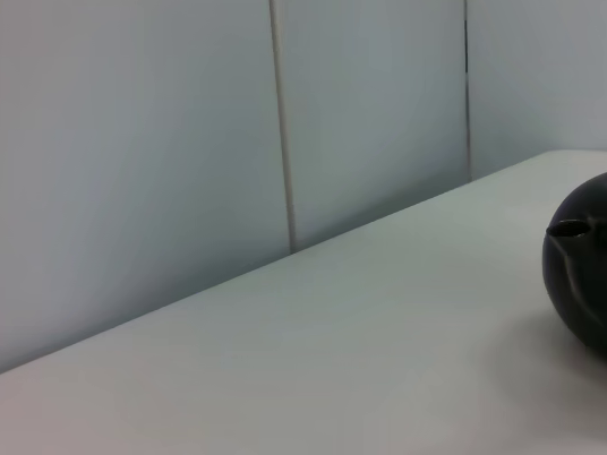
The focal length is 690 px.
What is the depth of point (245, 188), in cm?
53.2
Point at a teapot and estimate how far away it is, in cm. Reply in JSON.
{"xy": [590, 273], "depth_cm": 27.6}
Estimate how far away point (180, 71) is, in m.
0.476
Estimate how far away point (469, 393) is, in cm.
32.5
